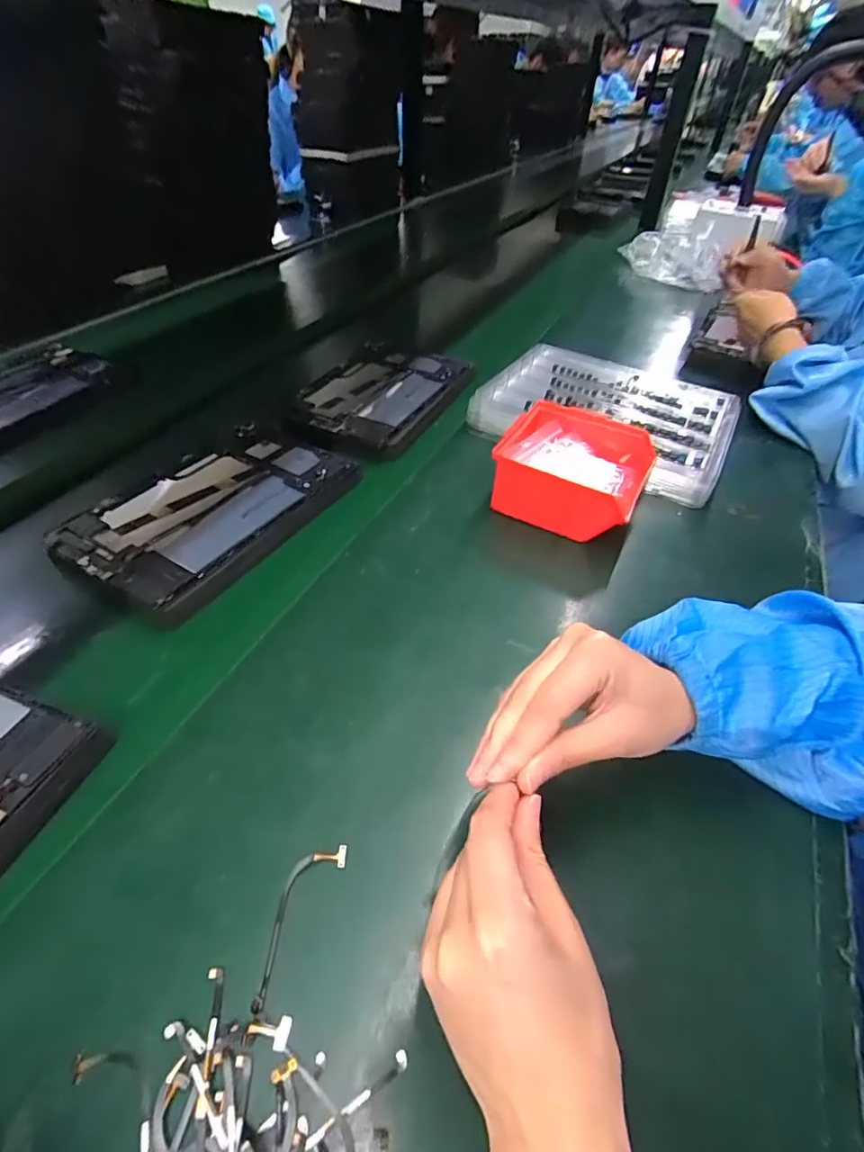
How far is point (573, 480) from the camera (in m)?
0.489
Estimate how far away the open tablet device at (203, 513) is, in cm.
49.1
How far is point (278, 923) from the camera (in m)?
0.272
